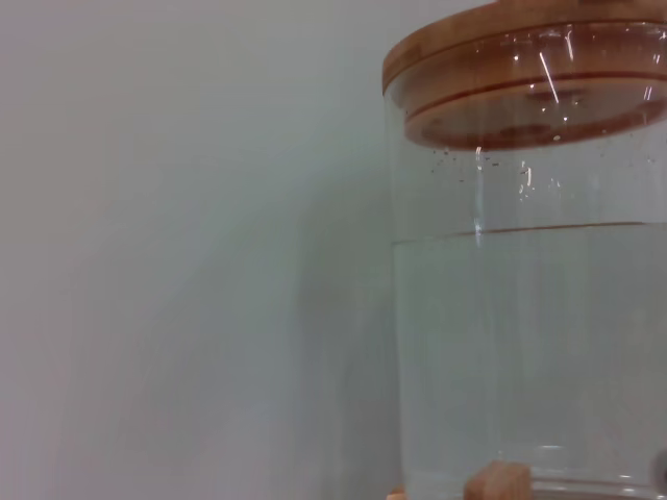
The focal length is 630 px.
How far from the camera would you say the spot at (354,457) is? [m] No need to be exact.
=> roughly 0.39 m
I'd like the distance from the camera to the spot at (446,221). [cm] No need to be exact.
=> roughly 27 cm
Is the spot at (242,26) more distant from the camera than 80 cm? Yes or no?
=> no
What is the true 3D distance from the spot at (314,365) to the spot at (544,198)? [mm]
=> roughly 191 mm
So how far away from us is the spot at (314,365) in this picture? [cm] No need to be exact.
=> roughly 39 cm
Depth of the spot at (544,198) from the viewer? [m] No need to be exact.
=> roughly 0.25 m
